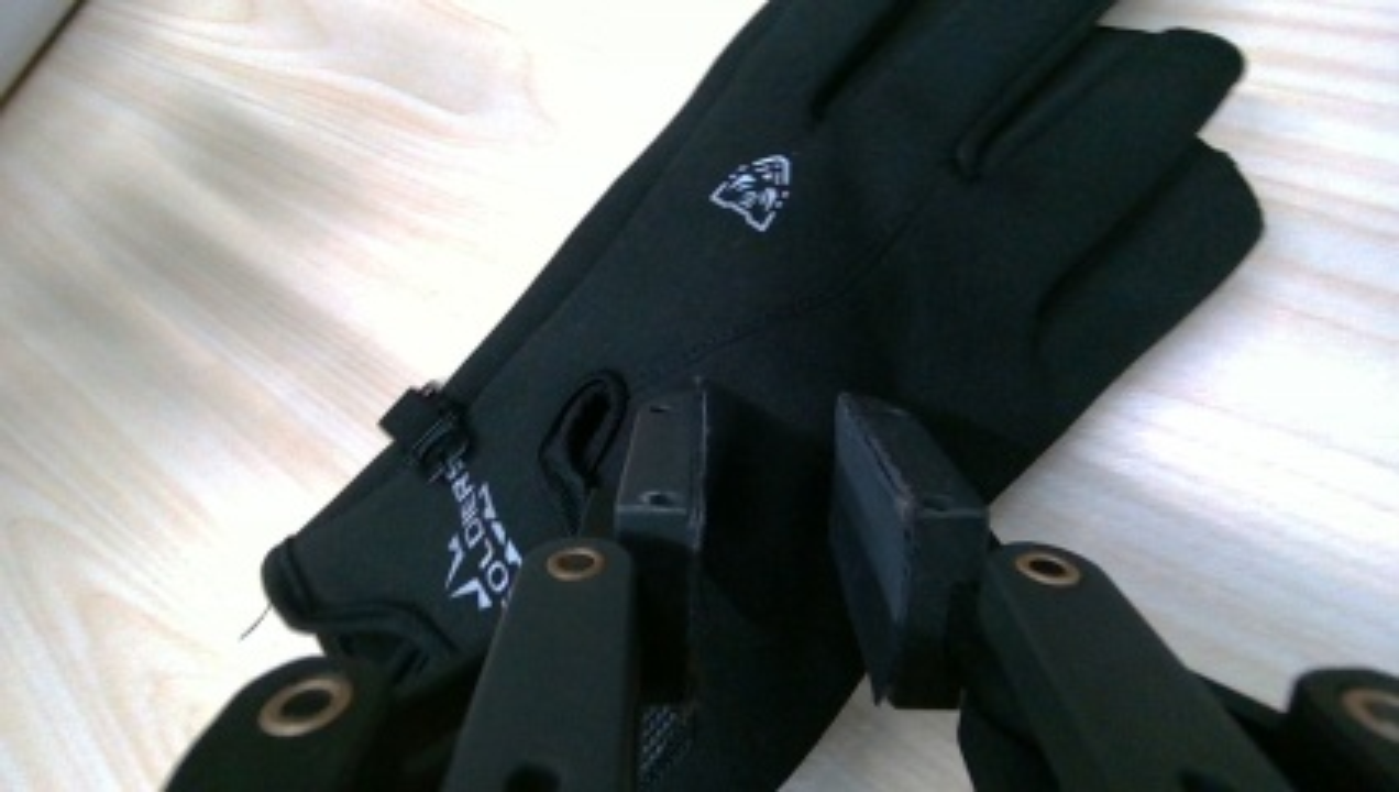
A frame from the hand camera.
Looking at the small black clip, how wide is it?
Around 11 millimetres
Tell me how far into the scene the glove sits, measured from the camera.
Around 107 millimetres
